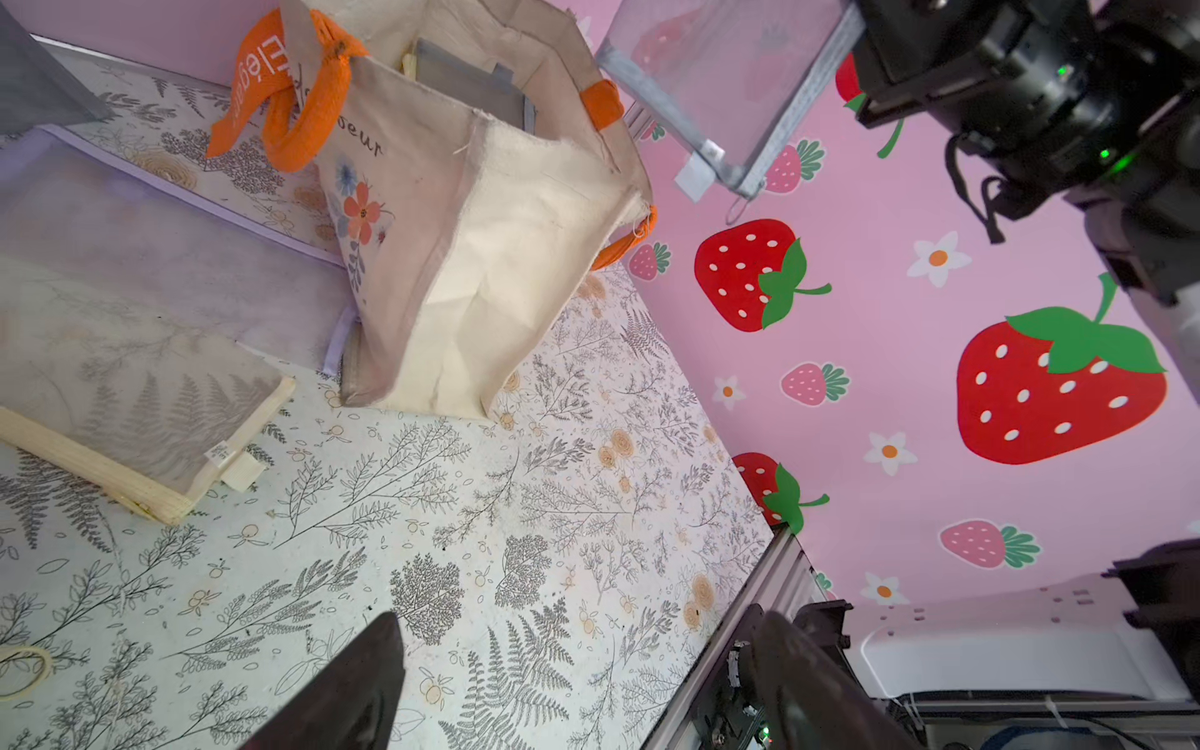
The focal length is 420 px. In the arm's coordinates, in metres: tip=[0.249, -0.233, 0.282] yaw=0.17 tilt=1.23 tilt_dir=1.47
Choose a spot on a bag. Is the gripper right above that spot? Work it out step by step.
Bag: pixel (477, 212)
Going straight down, the gripper lands at: (332, 703)
Error right in the picture ≈ -0.033 m (as if seen from straight overhead; perspective puts the point's pixel right of the landing spot)
Error up in the picture ≈ 0.221 m
Picture right, in the arm's axes = (cos(yaw), sin(yaw)) = (cos(0.17), sin(0.17)) = (0.986, 0.169)
Picture up, in the arm's axes = (-sin(yaw), cos(yaw)) = (-0.169, 0.986)
Move = error right × picture right + error up × picture up = -0.033 × (0.986, 0.169) + 0.221 × (-0.169, 0.986) = (-0.070, 0.212) m
Goal = tip + move = (0.249, -0.233) + (-0.070, 0.212) = (0.179, -0.021) m
Distance to move = √((-0.070)² + 0.212²) = 0.223 m
Lined up (within 0.02 m)? 0.223 ≥ 0.02, so no
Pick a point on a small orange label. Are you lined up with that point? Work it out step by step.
Small orange label: pixel (260, 76)
Going straight down, the gripper lands at: (332, 703)
Error right in the picture ≈ -0.192 m
Error up in the picture ≈ 0.352 m
Picture right, in the arm's axes = (cos(yaw), sin(yaw)) = (cos(0.17), sin(0.17)) = (0.986, 0.169)
Picture up, in the arm's axes = (-sin(yaw), cos(yaw)) = (-0.169, 0.986)
Move = error right × picture right + error up × picture up = -0.192 × (0.986, 0.169) + 0.352 × (-0.169, 0.986) = (-0.249, 0.315) m
Goal = tip + move = (0.249, -0.233) + (-0.249, 0.315) = (0.000, 0.082) m
Distance to move = √((-0.249)² + 0.315²) = 0.402 m
Lined up (within 0.02 m)? 0.402 ≥ 0.02, so no
